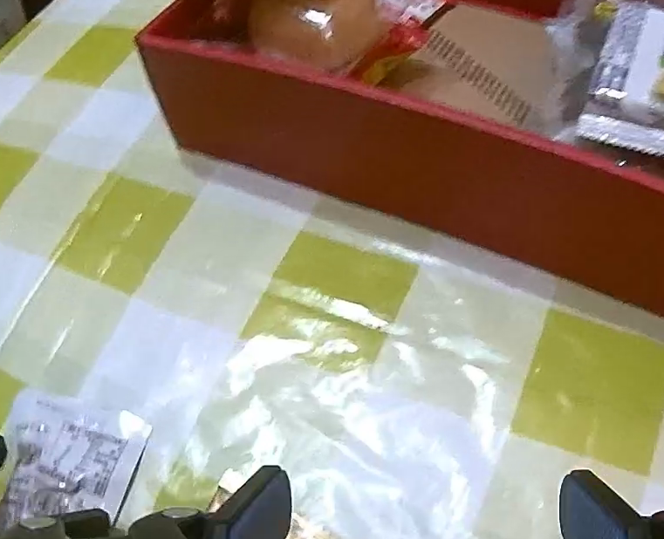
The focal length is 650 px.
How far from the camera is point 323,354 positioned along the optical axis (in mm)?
249

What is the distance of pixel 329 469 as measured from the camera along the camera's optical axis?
0.223 metres

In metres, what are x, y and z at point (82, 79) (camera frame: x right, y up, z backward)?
(-0.155, 0.117, -0.369)

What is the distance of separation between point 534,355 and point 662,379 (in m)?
0.052

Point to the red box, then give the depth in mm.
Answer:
[489, 179], 229 mm

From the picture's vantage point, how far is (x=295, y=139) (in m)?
0.269

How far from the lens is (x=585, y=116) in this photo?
0.239 meters

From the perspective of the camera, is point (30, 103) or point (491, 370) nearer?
point (491, 370)

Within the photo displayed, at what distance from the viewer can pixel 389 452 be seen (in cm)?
22.4

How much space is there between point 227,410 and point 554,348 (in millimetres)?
127

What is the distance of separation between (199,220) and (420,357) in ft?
0.394

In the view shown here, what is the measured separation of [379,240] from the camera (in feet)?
0.902

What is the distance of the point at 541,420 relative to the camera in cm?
22.2

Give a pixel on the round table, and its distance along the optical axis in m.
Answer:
(602,368), 0.230 m

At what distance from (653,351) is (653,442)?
1.50 inches

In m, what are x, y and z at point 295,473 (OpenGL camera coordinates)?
(-0.014, -0.072, -0.224)

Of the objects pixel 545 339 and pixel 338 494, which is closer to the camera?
pixel 338 494

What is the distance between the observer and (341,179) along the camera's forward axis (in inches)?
10.84

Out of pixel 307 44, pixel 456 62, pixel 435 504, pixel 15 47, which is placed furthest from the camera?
pixel 15 47
